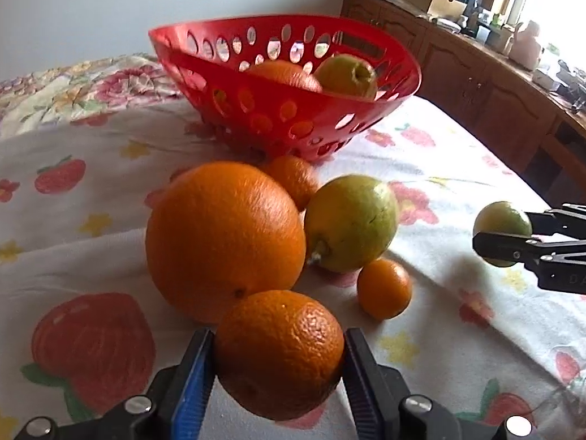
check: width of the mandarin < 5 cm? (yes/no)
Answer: Yes
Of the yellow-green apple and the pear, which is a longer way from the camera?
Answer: The yellow-green apple
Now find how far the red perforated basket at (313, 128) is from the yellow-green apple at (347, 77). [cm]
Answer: 8 cm
